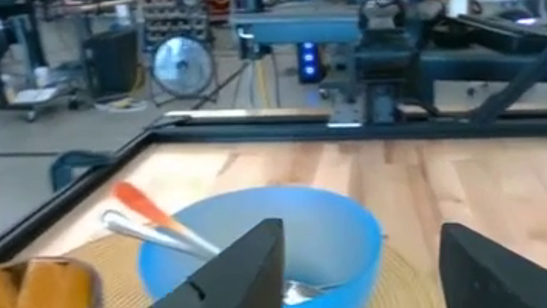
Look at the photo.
Q: how far left or right do the fingers have to go to be in line with the light blue bowl near (333, 233)
A: Left by 3 millimetres.
Q: Robot self-check: advance 300 millimetres in gripper direction; still short of the light blue bowl near (333, 233)?
A. No
B. Yes
A: A.
